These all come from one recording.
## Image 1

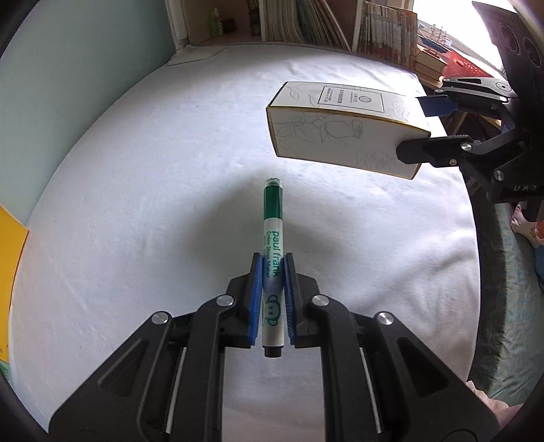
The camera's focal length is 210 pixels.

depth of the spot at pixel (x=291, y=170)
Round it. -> Approx. 0.19 metres
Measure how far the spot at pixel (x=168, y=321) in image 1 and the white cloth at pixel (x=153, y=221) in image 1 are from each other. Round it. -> Approx. 0.14 metres
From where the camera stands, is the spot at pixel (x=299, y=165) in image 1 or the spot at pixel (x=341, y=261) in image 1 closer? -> The spot at pixel (x=341, y=261) in image 1
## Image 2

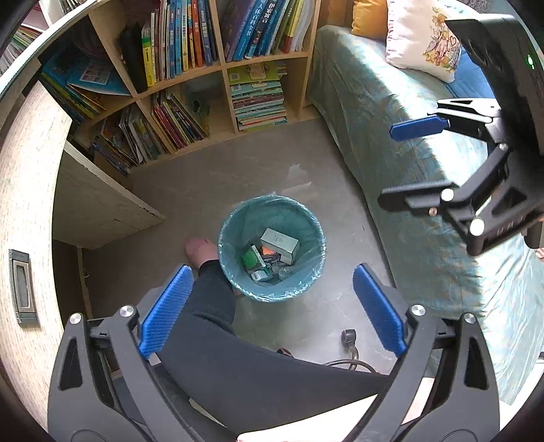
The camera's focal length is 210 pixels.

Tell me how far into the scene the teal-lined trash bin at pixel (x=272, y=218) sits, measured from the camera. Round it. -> Approx. 0.59 metres
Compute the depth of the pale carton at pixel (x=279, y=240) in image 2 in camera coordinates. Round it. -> Approx. 0.63 metres
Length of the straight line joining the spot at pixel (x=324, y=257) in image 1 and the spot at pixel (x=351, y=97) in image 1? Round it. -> Approx. 0.12 metres
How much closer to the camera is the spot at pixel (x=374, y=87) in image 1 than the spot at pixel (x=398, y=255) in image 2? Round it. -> 0.32 metres
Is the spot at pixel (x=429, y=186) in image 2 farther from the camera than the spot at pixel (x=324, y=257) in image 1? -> No
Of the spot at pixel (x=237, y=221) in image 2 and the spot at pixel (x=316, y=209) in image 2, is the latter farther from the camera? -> Yes
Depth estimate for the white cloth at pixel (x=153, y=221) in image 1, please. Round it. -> Approx. 0.17 metres
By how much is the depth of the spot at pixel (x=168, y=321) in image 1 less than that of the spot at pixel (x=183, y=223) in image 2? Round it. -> 0.68 metres
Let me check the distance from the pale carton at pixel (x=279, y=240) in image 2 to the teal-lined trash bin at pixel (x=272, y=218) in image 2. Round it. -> Approx. 0.08 metres
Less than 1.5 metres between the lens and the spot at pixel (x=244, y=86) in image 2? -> Yes
